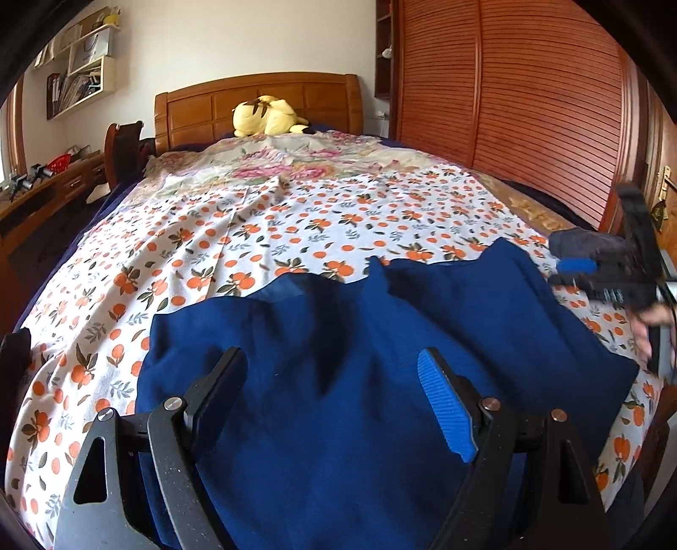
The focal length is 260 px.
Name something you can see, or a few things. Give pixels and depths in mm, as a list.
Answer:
- plush (265,120): 1254 mm
- large navy-blue cloth garment (381,380): 192 mm
- wardrobe (507,105): 650 mm

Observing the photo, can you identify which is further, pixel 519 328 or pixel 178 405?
pixel 519 328

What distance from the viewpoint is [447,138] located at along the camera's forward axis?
1064mm

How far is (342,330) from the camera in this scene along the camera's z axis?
24.3 centimetres

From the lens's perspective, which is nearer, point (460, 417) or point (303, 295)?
point (460, 417)

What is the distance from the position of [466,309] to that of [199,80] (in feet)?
6.406

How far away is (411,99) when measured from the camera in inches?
47.55

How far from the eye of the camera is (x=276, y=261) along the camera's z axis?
14.79 inches

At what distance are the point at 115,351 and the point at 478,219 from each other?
2.245 feet

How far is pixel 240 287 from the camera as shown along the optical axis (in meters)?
0.327

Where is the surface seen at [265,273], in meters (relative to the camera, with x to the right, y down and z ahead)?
(-0.092, -0.015, 0.351)

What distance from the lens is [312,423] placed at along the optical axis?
0.538 ft

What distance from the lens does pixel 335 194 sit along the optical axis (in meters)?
0.602

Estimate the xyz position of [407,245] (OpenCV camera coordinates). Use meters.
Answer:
(0.122, -0.065, 0.412)

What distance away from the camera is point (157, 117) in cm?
114.7

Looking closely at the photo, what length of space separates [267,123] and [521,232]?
1.394 metres

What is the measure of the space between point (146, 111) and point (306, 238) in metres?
1.788

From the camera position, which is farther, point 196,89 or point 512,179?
point 196,89
